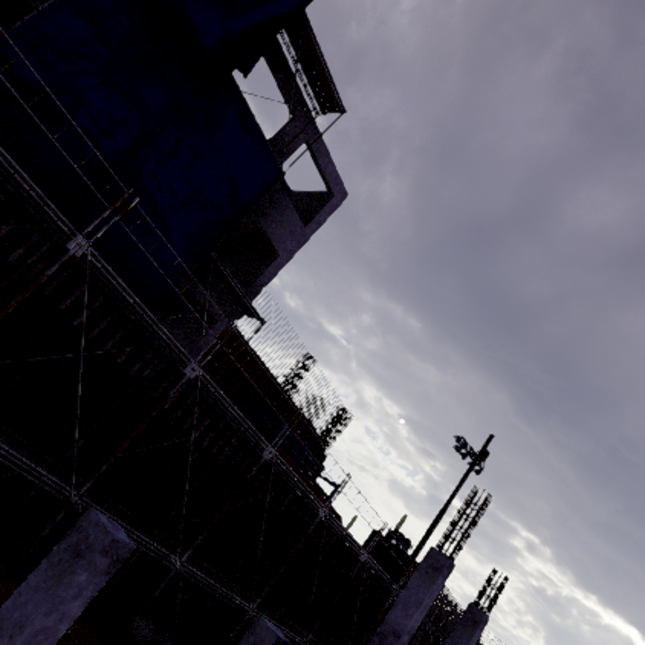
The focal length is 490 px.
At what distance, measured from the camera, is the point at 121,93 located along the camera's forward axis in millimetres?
13439

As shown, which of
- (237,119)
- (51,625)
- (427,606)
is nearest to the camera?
(51,625)

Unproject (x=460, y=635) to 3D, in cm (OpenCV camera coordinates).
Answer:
(451, 1053, 1698)

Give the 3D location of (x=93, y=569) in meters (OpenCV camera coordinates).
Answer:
(-3.06, 3.28, 6.09)

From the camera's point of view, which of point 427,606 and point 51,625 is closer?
point 51,625

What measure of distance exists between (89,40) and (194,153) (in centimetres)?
417

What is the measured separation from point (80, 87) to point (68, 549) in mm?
11859

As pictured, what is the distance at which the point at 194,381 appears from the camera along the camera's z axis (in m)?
13.8

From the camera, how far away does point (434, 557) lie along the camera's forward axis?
1414cm

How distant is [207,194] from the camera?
1611 cm

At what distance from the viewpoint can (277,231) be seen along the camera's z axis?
2084 cm

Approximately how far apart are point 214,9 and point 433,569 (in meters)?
17.3

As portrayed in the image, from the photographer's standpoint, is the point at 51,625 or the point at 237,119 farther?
the point at 237,119

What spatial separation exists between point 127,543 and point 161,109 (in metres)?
12.6

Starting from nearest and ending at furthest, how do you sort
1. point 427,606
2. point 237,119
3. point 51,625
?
point 51,625
point 427,606
point 237,119

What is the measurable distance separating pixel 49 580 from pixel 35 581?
0.26 metres

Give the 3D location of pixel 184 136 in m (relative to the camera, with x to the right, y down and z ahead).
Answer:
(-4.44, -5.85, 15.07)

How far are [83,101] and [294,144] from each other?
940 cm

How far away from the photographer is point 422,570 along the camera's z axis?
14.0 m

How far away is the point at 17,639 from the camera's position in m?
5.54

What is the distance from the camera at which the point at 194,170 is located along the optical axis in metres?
15.6

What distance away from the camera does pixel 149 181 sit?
47.7ft
